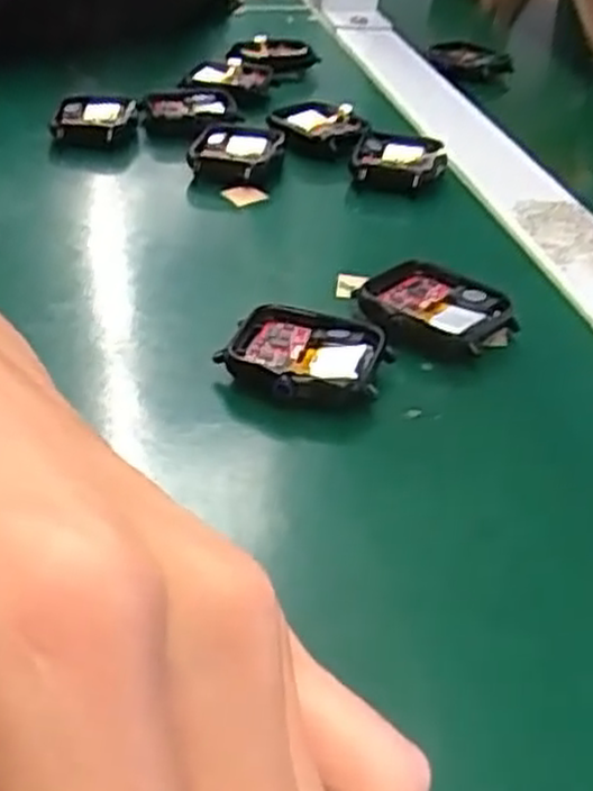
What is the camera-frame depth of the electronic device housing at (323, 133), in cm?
40.8
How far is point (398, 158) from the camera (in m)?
0.373
